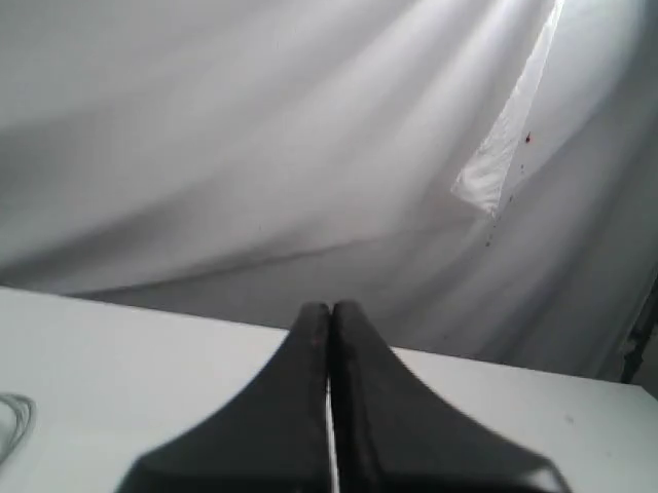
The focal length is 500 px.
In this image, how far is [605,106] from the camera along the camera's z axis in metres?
1.234

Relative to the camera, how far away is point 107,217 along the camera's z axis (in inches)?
36.29

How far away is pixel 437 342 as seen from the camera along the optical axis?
4.470 feet

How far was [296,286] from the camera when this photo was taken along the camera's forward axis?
113.8 cm

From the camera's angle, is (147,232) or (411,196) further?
(411,196)

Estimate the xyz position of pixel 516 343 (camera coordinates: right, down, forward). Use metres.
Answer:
(0.543, 0.345, 1.462)

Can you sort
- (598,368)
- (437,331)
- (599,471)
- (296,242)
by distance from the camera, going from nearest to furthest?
(599,471) < (296,242) < (437,331) < (598,368)

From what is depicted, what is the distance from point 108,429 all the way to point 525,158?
1091 mm

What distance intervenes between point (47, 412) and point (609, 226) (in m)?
1.339

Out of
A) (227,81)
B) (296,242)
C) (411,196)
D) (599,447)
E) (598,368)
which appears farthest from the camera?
(598,368)

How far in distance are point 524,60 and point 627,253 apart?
24.54 inches

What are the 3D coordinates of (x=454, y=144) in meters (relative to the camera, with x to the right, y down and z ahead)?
(0.298, -0.185, 1.182)

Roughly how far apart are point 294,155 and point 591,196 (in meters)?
0.801

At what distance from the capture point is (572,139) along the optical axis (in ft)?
4.168

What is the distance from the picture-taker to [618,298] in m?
1.439

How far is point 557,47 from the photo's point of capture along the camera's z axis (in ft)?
3.817

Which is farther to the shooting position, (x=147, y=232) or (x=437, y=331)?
(x=437, y=331)

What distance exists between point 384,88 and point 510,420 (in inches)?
26.23

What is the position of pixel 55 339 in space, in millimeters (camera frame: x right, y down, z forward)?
(-331, 141, 621)

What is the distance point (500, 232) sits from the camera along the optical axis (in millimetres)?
1316

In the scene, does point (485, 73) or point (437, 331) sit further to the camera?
point (437, 331)

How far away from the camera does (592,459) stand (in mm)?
720

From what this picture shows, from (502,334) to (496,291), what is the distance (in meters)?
0.149
